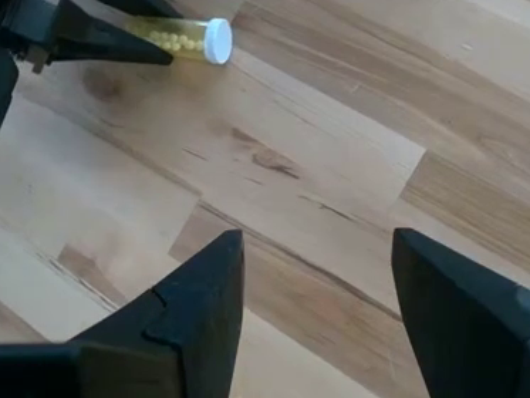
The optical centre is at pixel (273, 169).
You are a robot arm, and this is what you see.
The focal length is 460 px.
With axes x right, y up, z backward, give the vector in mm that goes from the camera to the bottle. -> (-55, 77, -276)
